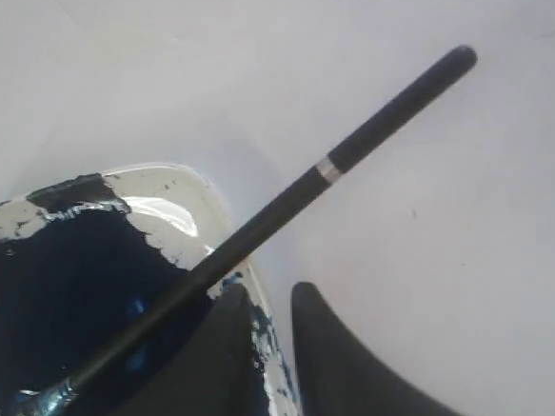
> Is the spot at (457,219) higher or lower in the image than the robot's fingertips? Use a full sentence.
The spot at (457,219) is higher in the image.
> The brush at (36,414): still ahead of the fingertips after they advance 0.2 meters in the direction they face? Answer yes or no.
No
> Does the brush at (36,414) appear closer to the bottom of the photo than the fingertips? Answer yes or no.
Yes.
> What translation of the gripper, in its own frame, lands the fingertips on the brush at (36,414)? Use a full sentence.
In gripper coordinates, the offset from the fingertips to the brush at (36,414) is 118 millimeters left, 121 millimeters down and 93 millimeters forward.
